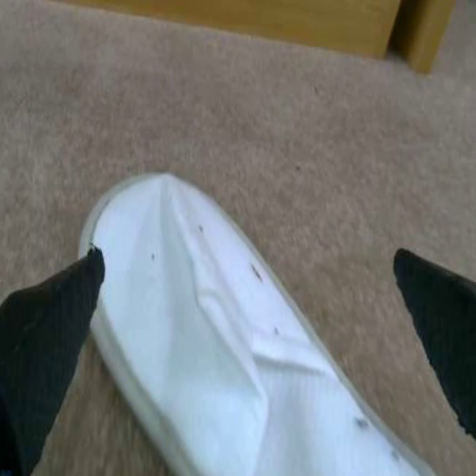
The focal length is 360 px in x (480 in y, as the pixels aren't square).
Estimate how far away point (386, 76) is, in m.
0.528
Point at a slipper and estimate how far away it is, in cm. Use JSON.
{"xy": [232, 384], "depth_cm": 16.5}
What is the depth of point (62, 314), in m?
0.094
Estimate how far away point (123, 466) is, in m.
0.167
